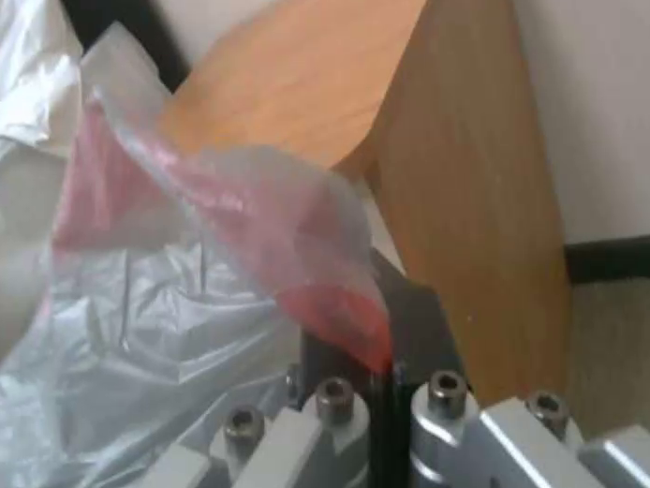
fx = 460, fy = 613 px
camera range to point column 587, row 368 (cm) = 58.8
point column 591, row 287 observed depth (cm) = 65.1
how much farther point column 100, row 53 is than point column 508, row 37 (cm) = 16.0
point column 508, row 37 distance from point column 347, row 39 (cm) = 20.7
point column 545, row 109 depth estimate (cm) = 55.8
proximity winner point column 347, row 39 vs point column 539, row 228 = point column 347, row 39
